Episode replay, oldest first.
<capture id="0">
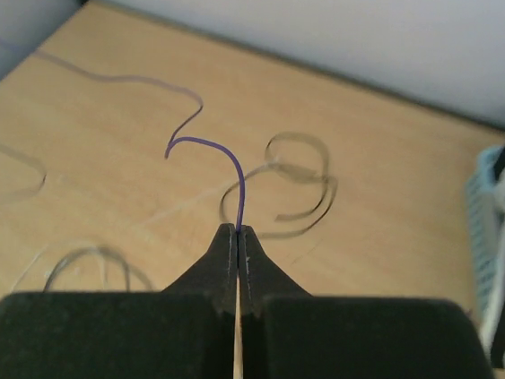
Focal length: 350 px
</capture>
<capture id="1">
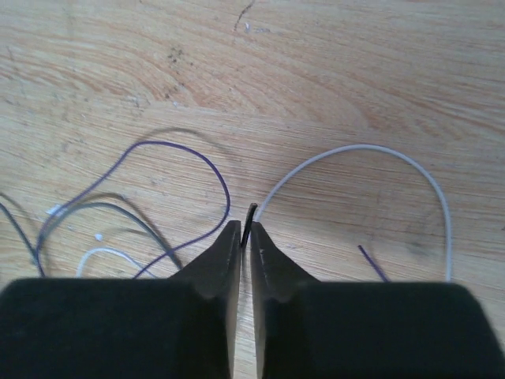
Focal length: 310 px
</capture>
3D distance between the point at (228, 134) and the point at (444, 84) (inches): 4.2
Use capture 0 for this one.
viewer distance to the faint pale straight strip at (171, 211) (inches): 21.3
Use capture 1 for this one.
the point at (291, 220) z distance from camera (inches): 6.7
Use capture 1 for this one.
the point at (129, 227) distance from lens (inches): 7.7
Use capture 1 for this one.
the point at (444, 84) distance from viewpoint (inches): 5.6
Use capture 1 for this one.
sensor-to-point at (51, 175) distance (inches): 8.0
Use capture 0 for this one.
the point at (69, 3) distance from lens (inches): 32.7
